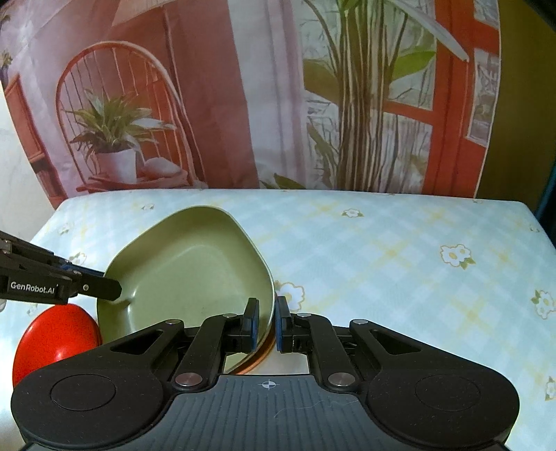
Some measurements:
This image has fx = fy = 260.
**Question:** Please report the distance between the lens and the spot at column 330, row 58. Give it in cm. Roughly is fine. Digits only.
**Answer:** 28

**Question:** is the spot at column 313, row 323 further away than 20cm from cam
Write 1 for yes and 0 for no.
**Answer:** 0

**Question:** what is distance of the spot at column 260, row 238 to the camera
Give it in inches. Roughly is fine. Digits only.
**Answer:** 12

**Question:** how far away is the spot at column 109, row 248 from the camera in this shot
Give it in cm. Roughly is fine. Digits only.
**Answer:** 33

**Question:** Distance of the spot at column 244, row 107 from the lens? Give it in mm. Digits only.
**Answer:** 368

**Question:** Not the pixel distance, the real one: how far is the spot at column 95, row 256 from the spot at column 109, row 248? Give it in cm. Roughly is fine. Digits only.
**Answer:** 3

